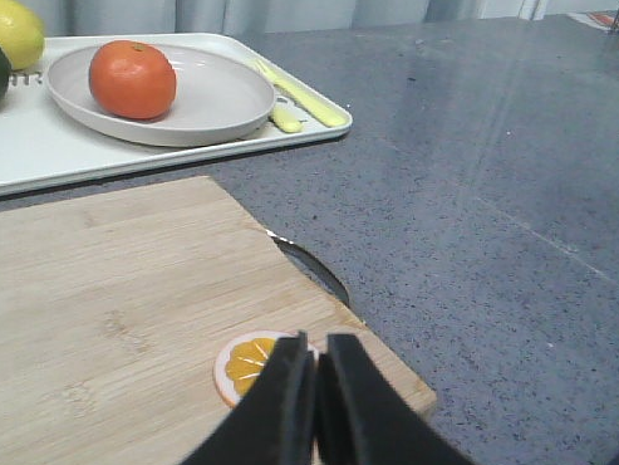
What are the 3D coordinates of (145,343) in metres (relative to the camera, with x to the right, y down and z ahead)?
(-0.082, 0.055, 0.307)

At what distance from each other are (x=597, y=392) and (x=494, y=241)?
0.491 ft

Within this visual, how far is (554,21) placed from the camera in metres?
1.220

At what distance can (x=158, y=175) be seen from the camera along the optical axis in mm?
477

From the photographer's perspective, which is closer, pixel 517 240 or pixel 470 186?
pixel 517 240

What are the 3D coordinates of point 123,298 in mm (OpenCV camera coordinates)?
(-100, 35, 332)

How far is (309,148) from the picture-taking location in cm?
56.0

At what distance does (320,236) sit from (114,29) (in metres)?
0.438

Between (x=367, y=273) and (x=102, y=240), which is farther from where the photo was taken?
(x=367, y=273)

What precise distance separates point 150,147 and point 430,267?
0.803 feet

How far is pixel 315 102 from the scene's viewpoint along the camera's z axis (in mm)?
625

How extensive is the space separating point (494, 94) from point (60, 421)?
66.3cm

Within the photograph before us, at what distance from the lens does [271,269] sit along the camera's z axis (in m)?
0.374

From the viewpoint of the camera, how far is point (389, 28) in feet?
3.184

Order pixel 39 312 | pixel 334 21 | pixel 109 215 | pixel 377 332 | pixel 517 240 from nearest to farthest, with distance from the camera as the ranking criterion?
1. pixel 39 312
2. pixel 377 332
3. pixel 109 215
4. pixel 517 240
5. pixel 334 21

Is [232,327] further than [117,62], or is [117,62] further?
[117,62]

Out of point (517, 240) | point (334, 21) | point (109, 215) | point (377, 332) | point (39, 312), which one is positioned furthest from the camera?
point (334, 21)

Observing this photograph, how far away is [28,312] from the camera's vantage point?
313 mm

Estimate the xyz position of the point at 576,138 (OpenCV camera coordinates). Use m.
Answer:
(0.302, -0.105, 0.695)

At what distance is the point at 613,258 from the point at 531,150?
19.3 centimetres

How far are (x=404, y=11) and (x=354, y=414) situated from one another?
3.332 feet

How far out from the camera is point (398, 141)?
60.7 centimetres

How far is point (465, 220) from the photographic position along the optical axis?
0.497 m
